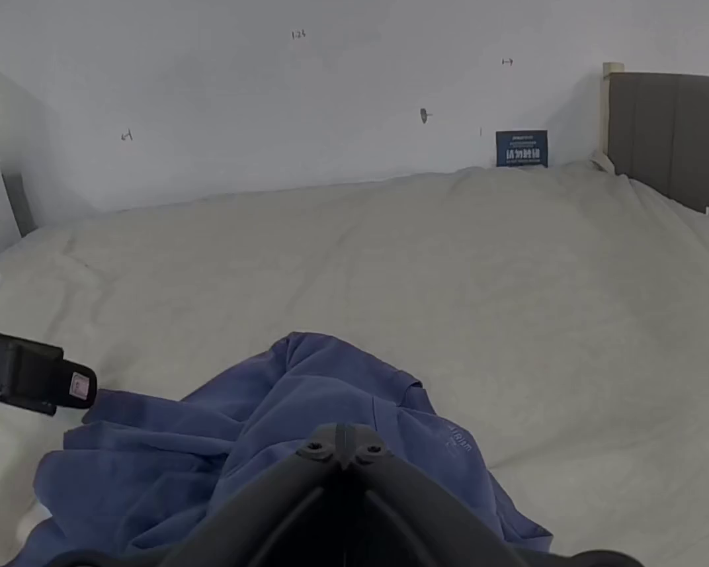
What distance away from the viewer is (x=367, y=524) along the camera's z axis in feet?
0.258

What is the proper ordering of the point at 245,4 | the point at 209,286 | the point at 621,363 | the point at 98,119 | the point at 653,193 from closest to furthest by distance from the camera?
1. the point at 621,363
2. the point at 209,286
3. the point at 653,193
4. the point at 245,4
5. the point at 98,119

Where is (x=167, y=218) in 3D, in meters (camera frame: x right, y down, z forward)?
(-0.494, -0.169, 0.904)

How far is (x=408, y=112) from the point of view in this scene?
1.014 m

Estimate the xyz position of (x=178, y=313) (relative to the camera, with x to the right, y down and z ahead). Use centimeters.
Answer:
(-23.6, 4.3, 47.2)

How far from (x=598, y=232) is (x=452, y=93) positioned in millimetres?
647

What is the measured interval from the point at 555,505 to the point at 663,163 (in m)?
0.870

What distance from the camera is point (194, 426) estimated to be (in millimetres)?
268

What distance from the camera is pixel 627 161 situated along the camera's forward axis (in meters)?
0.820

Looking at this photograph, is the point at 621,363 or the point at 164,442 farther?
the point at 621,363

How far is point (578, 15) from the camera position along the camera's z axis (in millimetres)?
821

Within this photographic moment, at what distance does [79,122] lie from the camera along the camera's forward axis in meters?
1.027

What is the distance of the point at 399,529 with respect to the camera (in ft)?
0.217

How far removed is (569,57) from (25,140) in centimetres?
200.0

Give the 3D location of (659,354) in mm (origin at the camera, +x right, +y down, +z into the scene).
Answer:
(313, 77, 301)

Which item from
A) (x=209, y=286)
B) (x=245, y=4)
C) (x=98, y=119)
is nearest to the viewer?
(x=209, y=286)

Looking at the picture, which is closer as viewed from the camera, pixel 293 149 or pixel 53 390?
pixel 53 390

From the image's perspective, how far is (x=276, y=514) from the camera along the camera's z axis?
68mm

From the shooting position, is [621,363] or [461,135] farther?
[461,135]

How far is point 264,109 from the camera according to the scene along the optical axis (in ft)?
3.345

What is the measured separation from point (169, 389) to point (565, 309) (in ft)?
1.457

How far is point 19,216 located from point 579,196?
203.4 cm

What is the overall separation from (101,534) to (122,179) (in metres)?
1.271
